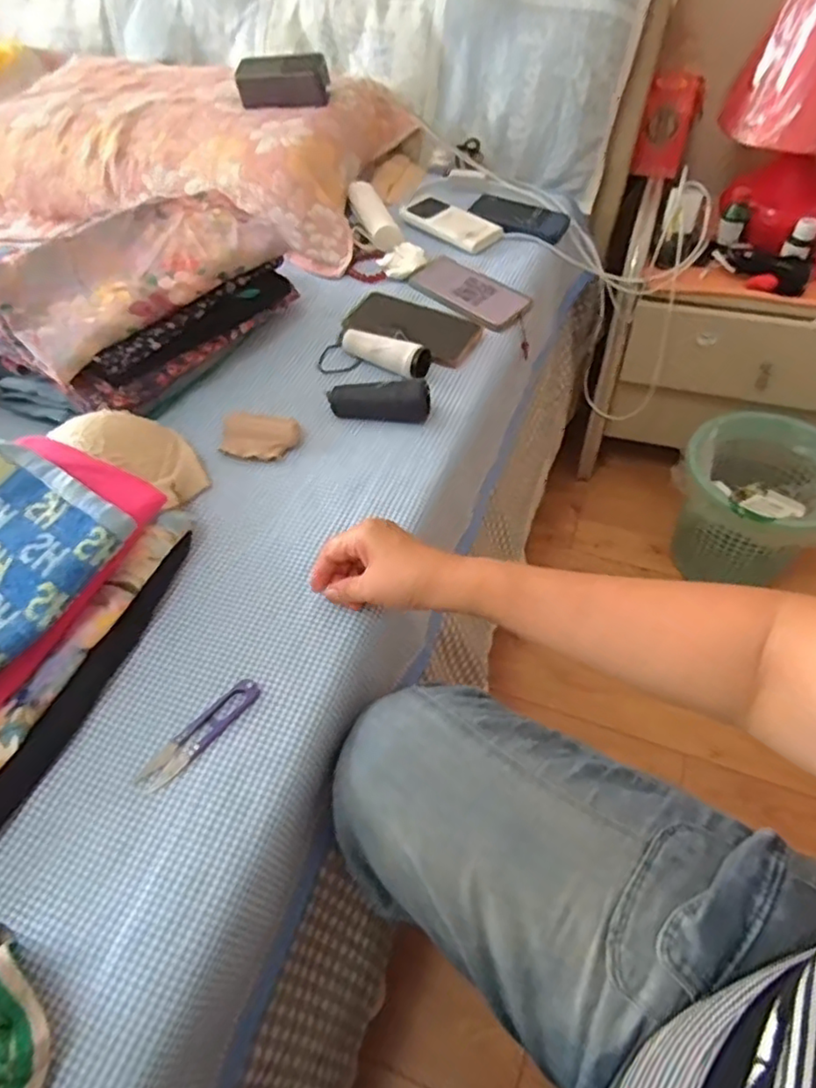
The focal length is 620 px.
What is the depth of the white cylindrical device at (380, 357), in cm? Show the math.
Endpoints: (340, 341), (430, 366)
Actual span ≈ 10.9 cm
Span in the image = √((430 - 340)² + (366 - 341)²) = 93 px
Depth = focal length × actual span / span in the image = 620 × 10.9 / 93 = 72.7 cm
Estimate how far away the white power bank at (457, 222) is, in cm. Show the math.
Endpoints: (407, 204), (492, 244)
Actual span ≈ 13.6 cm
Span in the image = √((492 - 407)² + (244 - 204)²) = 94 px
Depth = focal length × actual span / span in the image = 620 × 13.6 / 94 = 89.7 cm
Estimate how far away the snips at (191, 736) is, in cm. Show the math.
Endpoints: (142, 787), (256, 683)
Actual span ≈ 11.5 cm
Span in the image = √((256 - 142)² + (787 - 683)²) = 154 px
Depth = focal length × actual span / span in the image = 620 × 11.5 / 154 = 46.3 cm
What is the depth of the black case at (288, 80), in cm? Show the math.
Endpoints: (235, 83), (330, 79)
Actual span ≈ 13.6 cm
Span in the image = √((330 - 235)² + (83 - 79)²) = 95 px
Depth = focal length × actual span / span in the image = 620 × 13.6 / 95 = 88.8 cm
